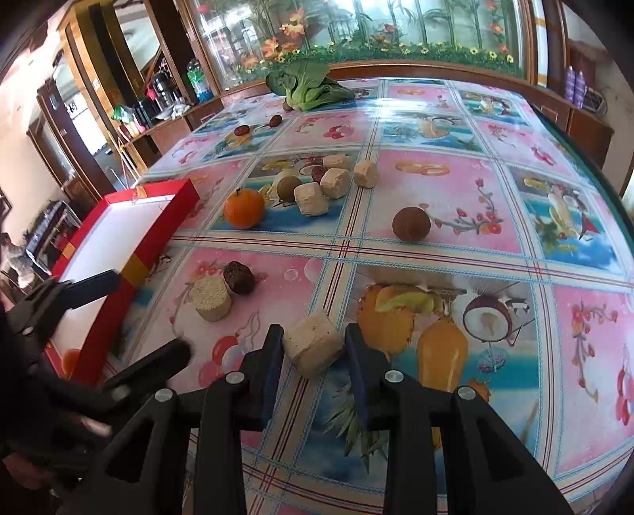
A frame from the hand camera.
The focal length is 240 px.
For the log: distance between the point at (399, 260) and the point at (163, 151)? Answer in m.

About 1.900 m.

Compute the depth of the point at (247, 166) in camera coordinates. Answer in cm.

Approximately 27.9 cm.

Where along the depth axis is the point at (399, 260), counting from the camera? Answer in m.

Roughly 0.151 m.

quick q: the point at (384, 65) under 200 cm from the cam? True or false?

True.

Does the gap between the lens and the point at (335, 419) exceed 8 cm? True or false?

True.

